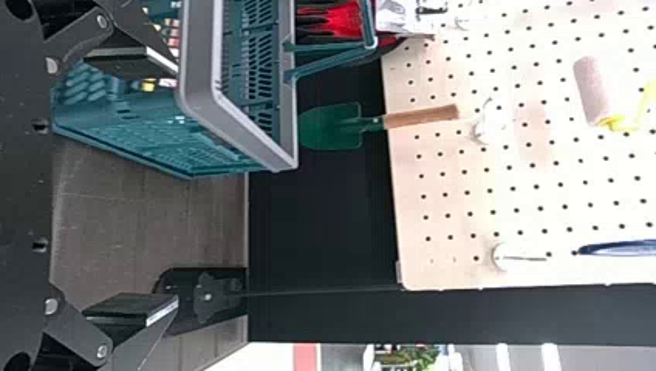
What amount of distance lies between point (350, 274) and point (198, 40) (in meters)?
0.400

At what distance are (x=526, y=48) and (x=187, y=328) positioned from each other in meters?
0.604

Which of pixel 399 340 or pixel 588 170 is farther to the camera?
pixel 399 340

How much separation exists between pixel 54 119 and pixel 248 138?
153 millimetres

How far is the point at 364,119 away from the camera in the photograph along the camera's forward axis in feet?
1.396

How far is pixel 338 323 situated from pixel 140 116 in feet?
1.338

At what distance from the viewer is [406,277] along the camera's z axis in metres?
0.451

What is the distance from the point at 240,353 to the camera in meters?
0.551

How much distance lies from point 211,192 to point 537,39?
0.526 metres

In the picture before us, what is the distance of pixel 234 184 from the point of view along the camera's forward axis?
0.577m

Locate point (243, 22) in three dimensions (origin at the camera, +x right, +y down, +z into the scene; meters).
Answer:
(-0.129, -0.234, 0.483)

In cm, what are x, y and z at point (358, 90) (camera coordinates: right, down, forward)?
(4.3, -16.1, 57.6)

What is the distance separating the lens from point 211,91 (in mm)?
237

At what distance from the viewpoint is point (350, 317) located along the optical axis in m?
0.519

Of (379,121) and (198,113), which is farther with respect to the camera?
(379,121)

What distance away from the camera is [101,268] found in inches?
12.15

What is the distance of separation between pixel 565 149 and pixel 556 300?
208 millimetres

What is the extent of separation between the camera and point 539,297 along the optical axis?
0.463 metres

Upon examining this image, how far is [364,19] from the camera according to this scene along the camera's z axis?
0.362m

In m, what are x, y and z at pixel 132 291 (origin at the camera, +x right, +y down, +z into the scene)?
(-0.207, 0.111, 0.343)

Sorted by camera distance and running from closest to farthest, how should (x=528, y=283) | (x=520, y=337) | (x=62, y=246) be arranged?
1. (x=62, y=246)
2. (x=528, y=283)
3. (x=520, y=337)

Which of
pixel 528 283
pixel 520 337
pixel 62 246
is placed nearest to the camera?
pixel 62 246

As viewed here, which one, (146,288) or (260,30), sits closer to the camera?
(146,288)
